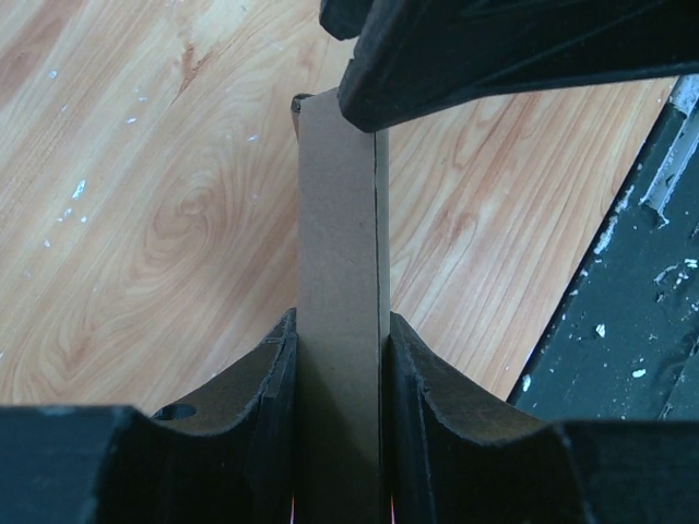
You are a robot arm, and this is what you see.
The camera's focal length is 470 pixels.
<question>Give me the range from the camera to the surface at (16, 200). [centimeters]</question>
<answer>20.2cm</answer>
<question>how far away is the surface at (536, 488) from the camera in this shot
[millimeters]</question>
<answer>37mm</answer>
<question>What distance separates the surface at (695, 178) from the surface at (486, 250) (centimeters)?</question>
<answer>11.3cm</answer>
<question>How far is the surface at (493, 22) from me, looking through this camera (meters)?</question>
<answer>0.077m</answer>
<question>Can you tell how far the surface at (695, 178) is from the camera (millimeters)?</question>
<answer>231mm</answer>
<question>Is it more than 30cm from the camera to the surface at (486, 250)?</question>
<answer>no</answer>
